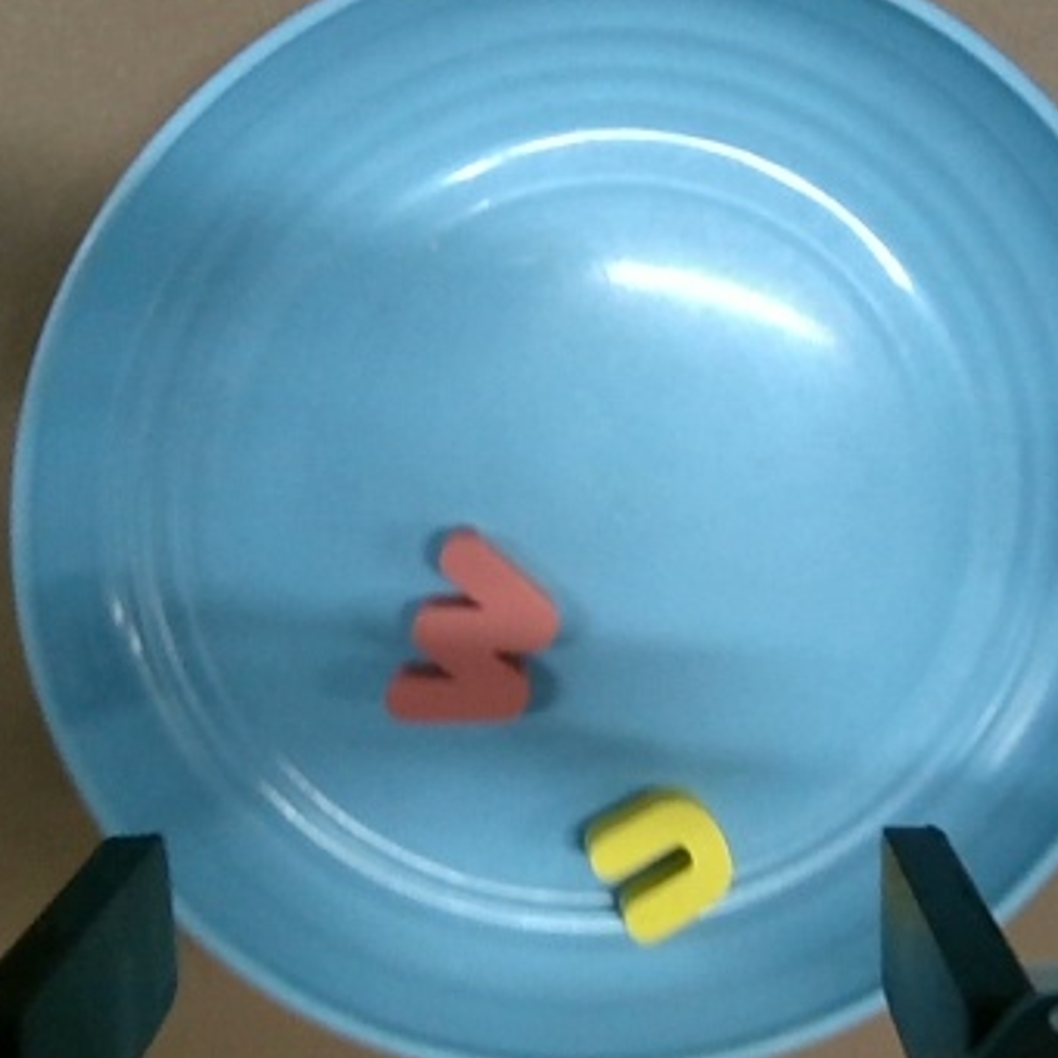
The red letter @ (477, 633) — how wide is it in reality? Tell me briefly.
About 2.2 cm, judging by the image.

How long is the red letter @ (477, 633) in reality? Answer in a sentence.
It's 3.1 cm long.

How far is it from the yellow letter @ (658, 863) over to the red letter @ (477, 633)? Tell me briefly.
Around 5.8 cm.

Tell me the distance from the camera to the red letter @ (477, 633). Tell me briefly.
About 21.0 cm from the camera.

